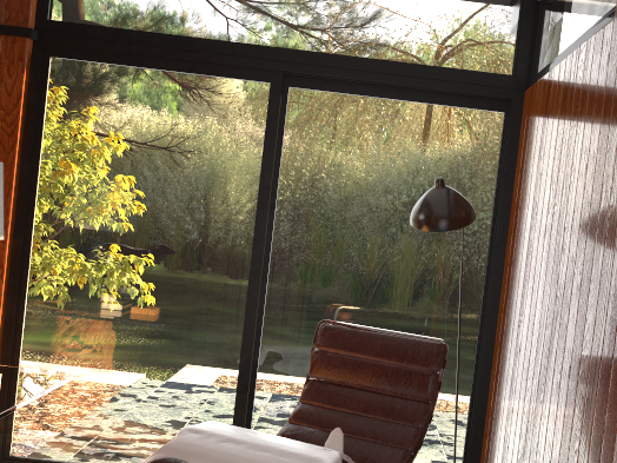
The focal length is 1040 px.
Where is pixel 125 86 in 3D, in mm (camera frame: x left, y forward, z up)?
(809, 4744, 642)

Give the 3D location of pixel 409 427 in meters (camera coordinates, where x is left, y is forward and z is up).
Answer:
(-0.38, 3.95, -0.75)

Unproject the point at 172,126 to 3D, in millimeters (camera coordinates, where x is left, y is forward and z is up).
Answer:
(602, 4732, 465)

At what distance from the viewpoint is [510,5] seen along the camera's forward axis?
4639mm

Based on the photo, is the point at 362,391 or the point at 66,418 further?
the point at 66,418

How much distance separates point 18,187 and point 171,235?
2.31 ft

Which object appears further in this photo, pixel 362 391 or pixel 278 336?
pixel 278 336

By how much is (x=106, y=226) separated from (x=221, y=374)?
837 mm

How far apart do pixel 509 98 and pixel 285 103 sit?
1.00m

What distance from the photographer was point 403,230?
4.72 metres

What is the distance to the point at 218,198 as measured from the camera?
15.5 ft

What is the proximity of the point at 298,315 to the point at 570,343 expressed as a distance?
6.36 ft

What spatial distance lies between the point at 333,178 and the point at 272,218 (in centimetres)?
33

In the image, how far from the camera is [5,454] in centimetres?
479

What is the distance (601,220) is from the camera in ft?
9.14

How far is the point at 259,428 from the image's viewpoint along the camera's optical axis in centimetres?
477

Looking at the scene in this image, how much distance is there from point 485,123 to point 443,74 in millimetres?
293

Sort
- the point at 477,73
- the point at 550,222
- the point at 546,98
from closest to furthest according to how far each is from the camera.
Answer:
the point at 550,222 < the point at 546,98 < the point at 477,73

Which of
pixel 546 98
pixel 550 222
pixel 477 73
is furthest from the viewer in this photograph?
pixel 477 73

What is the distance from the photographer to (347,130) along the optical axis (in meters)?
4.73

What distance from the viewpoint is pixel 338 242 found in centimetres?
474

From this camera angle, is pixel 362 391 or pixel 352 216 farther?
pixel 352 216

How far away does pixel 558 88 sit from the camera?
3.73 metres
